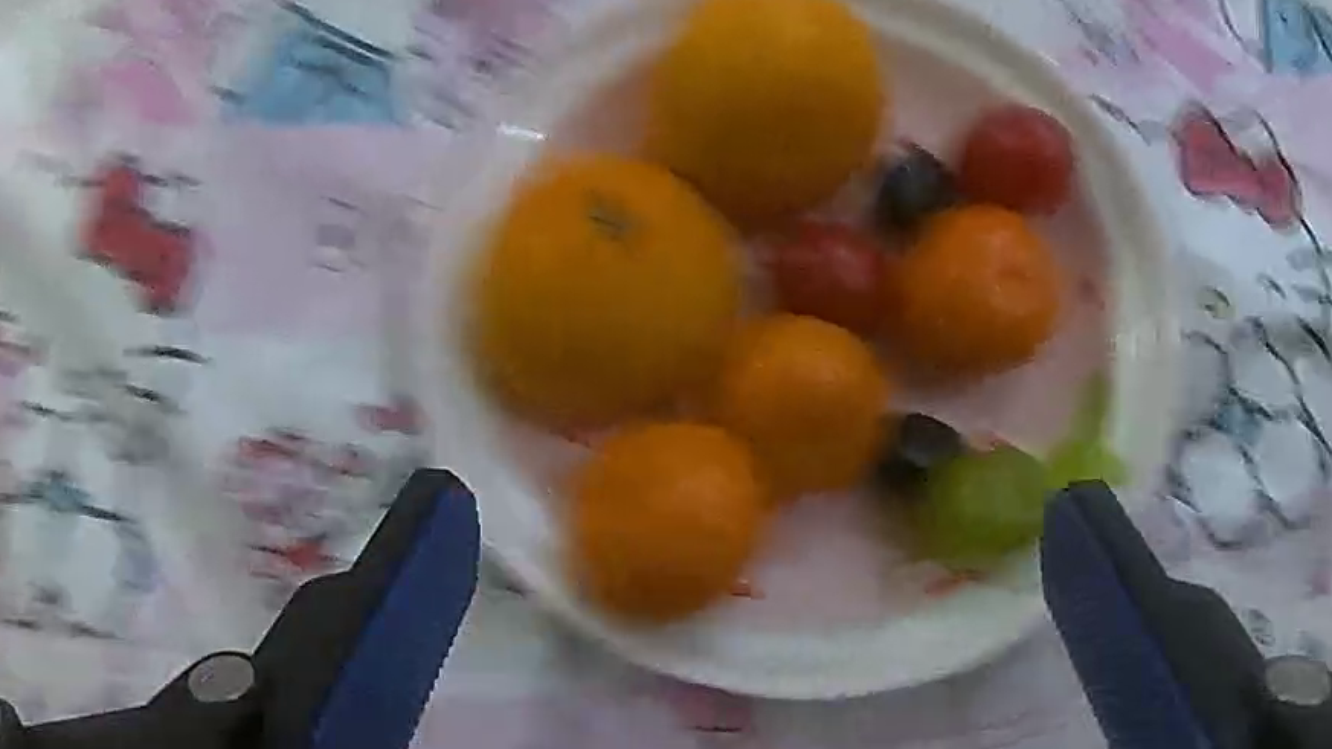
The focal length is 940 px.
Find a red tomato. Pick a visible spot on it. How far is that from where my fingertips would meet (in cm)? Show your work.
Where the fingertips would meet: pixel (754, 492), depth ≈ 13.1 cm
Red tomato: pixel (1018, 153), depth ≈ 23.8 cm
Forward = object depth − fingertip depth = 23.8 − 13.1 = 10.7 cm
Right of the fingertips ≈ 6.8 cm
Down from the fingertips ≈ -5.9 cm
Straight-line distance = √(forward² + right² + down²) = √(10.7² + 6.8² + (-5.9)²) = 14.0 cm
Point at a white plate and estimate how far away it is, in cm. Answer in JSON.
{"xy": [916, 635], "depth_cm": 20.1}
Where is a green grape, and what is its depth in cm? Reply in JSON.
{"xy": [983, 504], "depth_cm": 20.4}
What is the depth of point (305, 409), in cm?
21.7
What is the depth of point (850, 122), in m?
0.232
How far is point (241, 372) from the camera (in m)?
0.216
